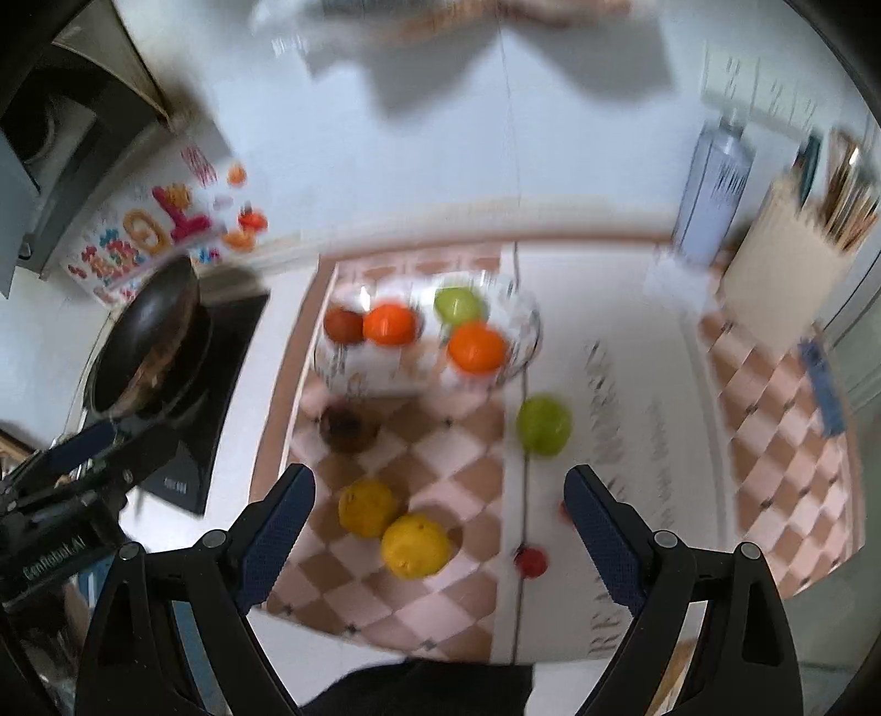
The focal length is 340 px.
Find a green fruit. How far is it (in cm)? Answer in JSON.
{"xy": [543, 418], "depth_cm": 30.3}
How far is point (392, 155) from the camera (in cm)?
39.3
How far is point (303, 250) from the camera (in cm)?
54.3
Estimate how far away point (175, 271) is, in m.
0.455
